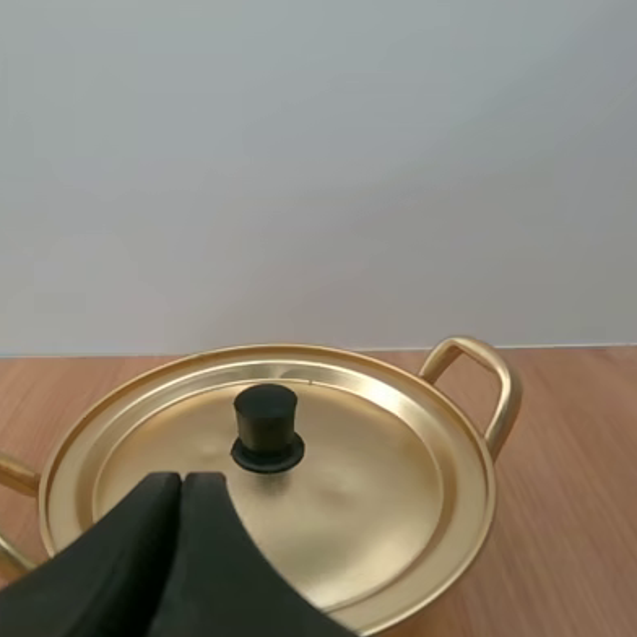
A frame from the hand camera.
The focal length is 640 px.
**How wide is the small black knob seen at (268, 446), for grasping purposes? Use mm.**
19 mm.

